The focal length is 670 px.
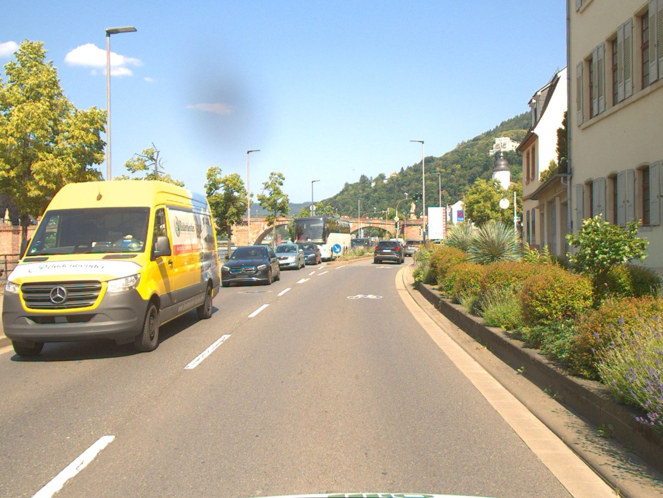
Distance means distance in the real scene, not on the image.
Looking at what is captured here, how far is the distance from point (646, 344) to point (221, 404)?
3958 mm

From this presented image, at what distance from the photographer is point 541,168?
121 ft

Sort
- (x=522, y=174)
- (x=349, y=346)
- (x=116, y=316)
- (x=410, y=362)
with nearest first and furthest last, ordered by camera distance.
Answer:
1. (x=410, y=362)
2. (x=116, y=316)
3. (x=349, y=346)
4. (x=522, y=174)

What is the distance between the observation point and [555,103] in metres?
36.6

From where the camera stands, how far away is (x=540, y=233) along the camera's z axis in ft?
118

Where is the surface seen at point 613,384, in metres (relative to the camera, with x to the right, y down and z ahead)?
(2.08, 0.95, 4.89)

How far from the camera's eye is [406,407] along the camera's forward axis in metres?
6.24

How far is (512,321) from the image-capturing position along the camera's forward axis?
30.9 feet

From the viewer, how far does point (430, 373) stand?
7.75 metres

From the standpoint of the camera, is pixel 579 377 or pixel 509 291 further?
pixel 509 291

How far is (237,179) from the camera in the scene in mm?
46191

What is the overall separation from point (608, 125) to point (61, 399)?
55.8 feet

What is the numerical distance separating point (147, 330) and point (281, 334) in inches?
98.8

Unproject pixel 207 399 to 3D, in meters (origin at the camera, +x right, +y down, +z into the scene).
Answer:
(-1.26, 1.45, 6.85)

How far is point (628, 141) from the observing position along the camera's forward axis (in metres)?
17.9

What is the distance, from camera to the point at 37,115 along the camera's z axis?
2086 centimetres

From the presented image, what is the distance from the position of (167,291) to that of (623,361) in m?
7.64

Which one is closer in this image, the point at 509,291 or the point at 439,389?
the point at 439,389

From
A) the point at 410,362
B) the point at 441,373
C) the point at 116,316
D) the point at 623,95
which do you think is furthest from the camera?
the point at 623,95

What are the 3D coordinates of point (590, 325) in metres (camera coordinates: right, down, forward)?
(2.31, 0.65, 5.93)

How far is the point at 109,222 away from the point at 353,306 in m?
6.18

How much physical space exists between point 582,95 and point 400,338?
14.5m

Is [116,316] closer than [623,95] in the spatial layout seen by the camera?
Yes
